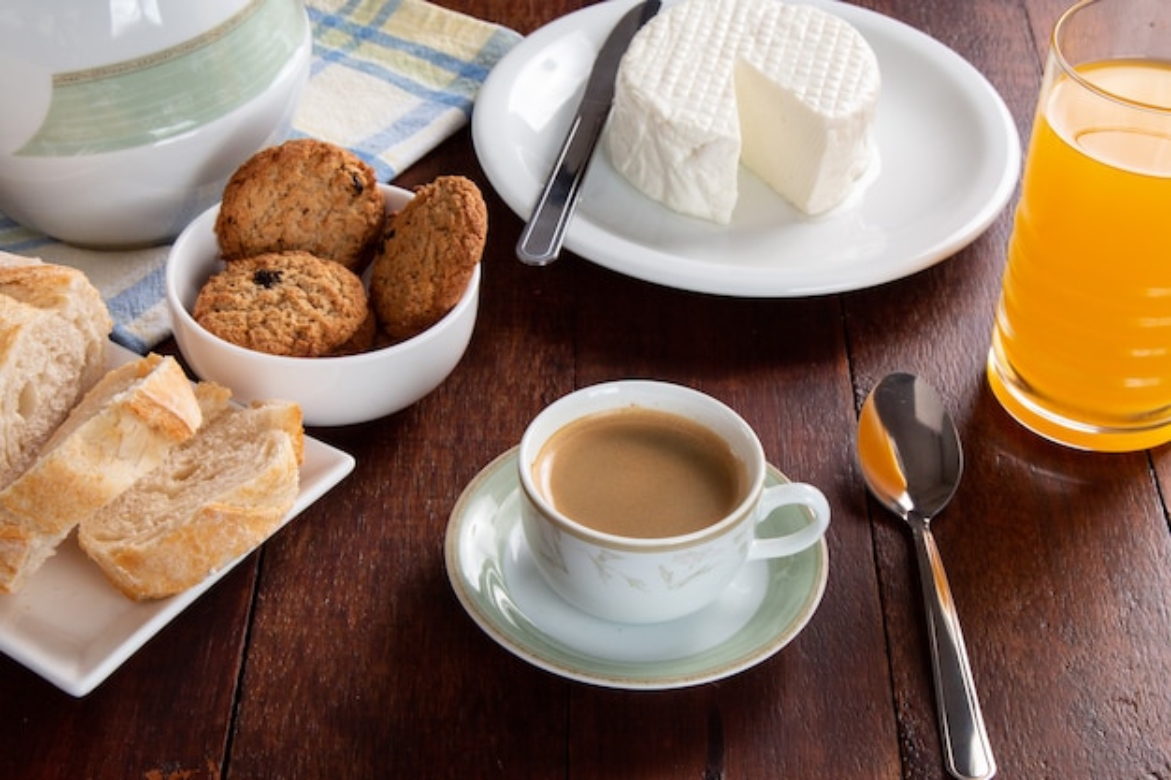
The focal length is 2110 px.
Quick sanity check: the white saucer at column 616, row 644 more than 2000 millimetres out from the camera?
no

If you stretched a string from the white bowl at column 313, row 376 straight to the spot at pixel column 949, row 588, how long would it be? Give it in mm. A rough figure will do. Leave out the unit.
243

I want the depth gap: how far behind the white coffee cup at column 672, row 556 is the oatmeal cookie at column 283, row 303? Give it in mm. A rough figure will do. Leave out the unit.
109

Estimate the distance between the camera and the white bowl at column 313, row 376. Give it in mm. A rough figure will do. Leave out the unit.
776

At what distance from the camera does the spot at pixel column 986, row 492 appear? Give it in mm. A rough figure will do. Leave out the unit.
788

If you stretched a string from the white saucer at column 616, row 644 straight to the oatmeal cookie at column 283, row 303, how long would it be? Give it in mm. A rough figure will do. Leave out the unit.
190

